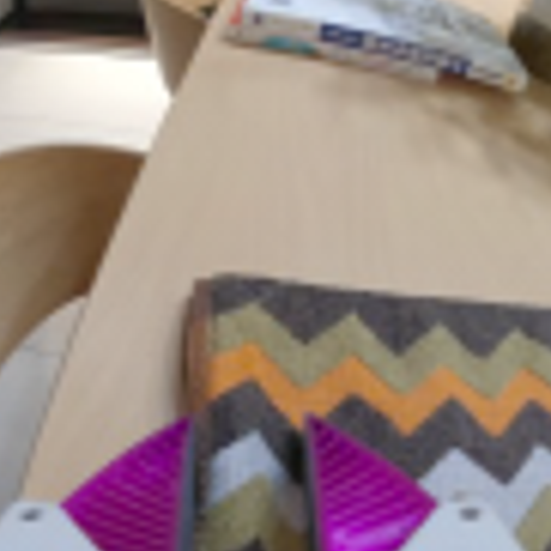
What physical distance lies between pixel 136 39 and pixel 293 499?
6.533 ft

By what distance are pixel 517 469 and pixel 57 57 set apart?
2043mm

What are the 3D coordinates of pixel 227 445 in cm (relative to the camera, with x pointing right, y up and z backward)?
(-1.6, -6.0, -18.1)

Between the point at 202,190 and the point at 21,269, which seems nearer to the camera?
the point at 202,190

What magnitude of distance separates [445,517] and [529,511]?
10.7cm

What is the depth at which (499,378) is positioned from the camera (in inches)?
8.48

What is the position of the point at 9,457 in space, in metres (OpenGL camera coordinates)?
(-0.480, -0.348, -0.848)

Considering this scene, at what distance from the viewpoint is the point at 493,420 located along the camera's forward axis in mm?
201

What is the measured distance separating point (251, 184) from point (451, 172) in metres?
0.139

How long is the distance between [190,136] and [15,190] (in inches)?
5.34

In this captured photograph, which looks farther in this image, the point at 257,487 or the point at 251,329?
the point at 251,329

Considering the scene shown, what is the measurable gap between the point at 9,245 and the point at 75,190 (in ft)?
0.214

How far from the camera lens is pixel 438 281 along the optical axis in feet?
0.905

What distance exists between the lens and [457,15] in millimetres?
470

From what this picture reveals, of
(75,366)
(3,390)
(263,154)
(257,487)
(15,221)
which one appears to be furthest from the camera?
(3,390)

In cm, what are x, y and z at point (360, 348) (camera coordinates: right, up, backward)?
(3.5, -3.1, -21.8)

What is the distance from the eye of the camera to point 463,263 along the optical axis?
0.287m

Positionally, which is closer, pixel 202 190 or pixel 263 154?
pixel 202 190

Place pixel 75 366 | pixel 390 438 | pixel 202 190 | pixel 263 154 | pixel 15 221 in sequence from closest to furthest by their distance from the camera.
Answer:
pixel 390 438
pixel 75 366
pixel 202 190
pixel 263 154
pixel 15 221

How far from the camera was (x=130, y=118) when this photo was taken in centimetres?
157.6

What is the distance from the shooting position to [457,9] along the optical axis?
0.487 meters

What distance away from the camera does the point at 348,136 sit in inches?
13.84

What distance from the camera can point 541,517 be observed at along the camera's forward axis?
172 mm
